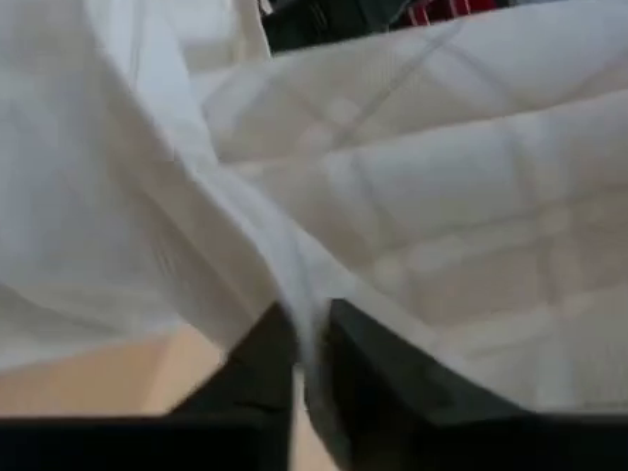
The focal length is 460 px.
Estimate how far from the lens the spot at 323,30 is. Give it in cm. Somewhere near 49.9 cm.
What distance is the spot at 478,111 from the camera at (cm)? It's roughly 20.6 cm from the lens.
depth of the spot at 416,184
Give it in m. Roughly 0.181 m.
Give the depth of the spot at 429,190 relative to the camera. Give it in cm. Somewhere near 18.2 cm.
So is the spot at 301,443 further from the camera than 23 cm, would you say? Yes.
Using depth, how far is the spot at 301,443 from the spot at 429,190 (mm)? Approximately 289 mm.
